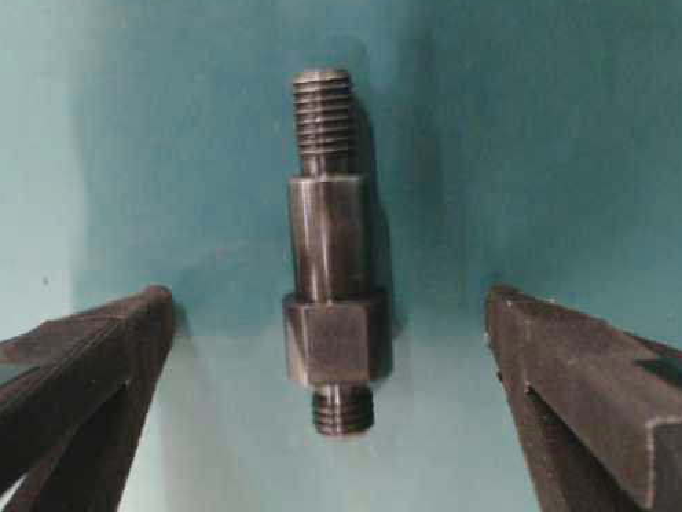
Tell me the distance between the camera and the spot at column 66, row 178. I'd say 16.2 cm.
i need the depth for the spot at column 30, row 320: Maybe 16.8 cm.
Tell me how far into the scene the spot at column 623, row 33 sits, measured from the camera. Approximately 15.6 cm.
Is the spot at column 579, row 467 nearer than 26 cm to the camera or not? Yes
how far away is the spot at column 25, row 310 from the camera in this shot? The camera is 16.8 cm from the spot at column 25, row 310.
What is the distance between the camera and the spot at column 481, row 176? About 16.2 cm.
